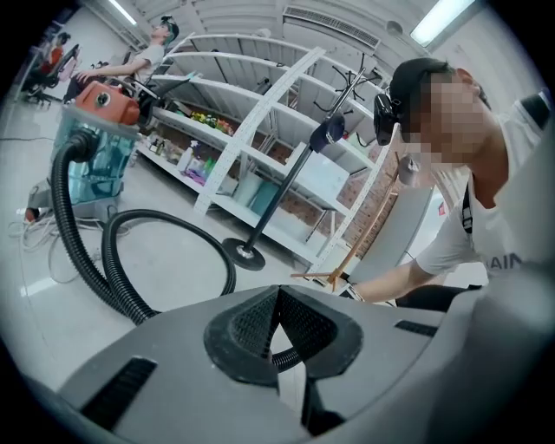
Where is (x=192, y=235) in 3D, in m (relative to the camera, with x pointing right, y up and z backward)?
(-0.467, -0.080, -0.632)

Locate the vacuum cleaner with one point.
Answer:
(97, 143)

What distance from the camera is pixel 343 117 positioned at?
21.80 inches

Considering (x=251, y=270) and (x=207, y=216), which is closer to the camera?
(x=251, y=270)

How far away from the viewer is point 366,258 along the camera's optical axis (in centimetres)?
151.2

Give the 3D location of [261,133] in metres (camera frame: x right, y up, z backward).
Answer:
(-0.218, 1.066, -1.427)

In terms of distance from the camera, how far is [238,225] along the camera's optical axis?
3.953 feet

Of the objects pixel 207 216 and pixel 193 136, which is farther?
pixel 193 136

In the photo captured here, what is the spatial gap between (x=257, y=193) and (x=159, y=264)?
92.6 centimetres

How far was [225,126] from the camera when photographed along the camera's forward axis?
3.494 ft

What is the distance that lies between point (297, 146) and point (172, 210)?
1336mm

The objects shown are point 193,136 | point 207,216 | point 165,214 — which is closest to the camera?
point 165,214

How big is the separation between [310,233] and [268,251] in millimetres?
697

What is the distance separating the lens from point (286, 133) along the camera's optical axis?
3.941 feet

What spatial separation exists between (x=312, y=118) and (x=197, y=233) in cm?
169.3

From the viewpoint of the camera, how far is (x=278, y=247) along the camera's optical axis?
1302 mm

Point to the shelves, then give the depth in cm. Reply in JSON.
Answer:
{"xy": [260, 156], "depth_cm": 87.1}

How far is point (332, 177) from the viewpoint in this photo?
3.095 ft

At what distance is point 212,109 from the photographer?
4.412ft
